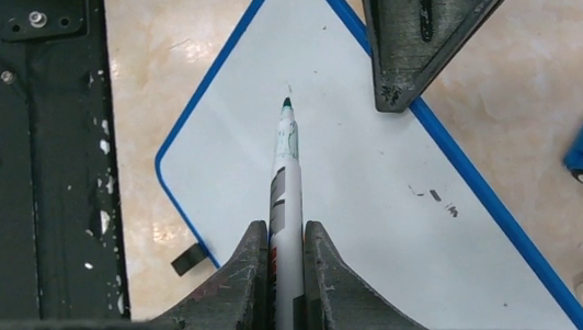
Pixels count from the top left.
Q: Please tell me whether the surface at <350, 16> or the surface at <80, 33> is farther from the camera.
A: surface at <80, 33>
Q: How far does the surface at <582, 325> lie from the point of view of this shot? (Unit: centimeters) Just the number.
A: 18.7
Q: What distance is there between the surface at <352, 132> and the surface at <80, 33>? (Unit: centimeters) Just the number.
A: 28.5
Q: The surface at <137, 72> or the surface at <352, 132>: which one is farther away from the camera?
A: surface at <137, 72>
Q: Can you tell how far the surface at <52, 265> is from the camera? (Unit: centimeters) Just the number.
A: 37.2
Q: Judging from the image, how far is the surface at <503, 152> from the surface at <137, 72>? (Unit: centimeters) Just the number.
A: 31.2
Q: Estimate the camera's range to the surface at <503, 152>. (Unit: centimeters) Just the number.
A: 38.6
